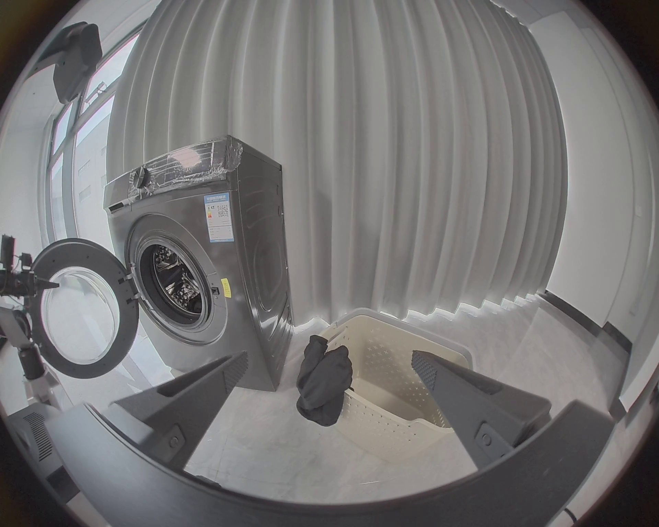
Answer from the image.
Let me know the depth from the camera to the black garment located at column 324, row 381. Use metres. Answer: 0.327
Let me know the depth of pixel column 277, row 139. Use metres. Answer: 0.658
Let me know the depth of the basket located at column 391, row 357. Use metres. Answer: 0.529
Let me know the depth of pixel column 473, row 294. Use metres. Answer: 0.988
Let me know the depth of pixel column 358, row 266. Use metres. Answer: 0.923
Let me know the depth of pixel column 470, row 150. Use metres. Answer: 0.662
